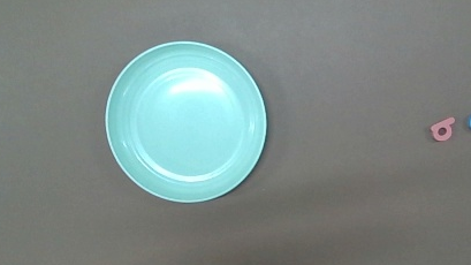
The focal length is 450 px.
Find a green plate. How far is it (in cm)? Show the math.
Position in the image: (187, 121)
Opposite edges: (128, 65), (243, 179)
Size in pixels = sqrt((243 - 128)**2 + (179 - 65)**2) = 162 px
True size ~ 19.8 cm
Depth = focal length * true size / size in pixels = 450 * 19.8 / 162 = 55.0 cm
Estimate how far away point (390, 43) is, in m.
0.564
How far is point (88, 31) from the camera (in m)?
0.556
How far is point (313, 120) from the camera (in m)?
0.576
